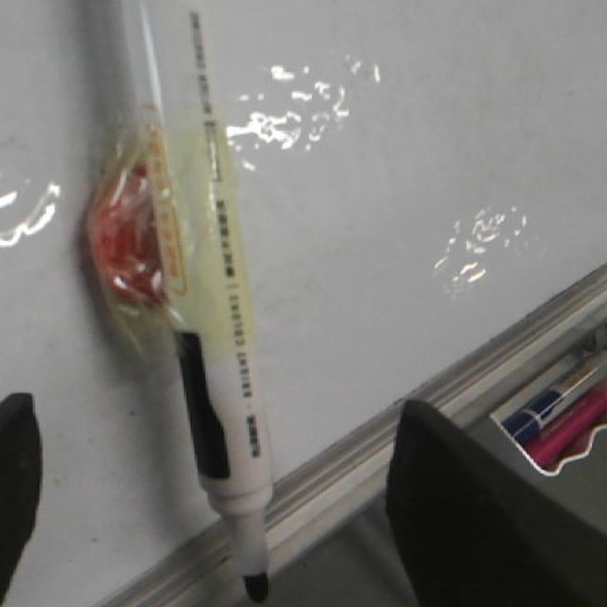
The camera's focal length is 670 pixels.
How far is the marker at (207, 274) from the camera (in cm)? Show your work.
Actual size ≈ 1.6 cm
Edges: (163, 282), (243, 269)
Size in pixels = √((243 − 163)² + (282 − 269)²) = 81 px
Distance from the camera = focal length × actual size / size in pixels = 670 × 1.6 / 81 = 13.2 cm
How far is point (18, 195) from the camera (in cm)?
12.5
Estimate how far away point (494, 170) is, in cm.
21.7
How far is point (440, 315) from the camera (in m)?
0.205
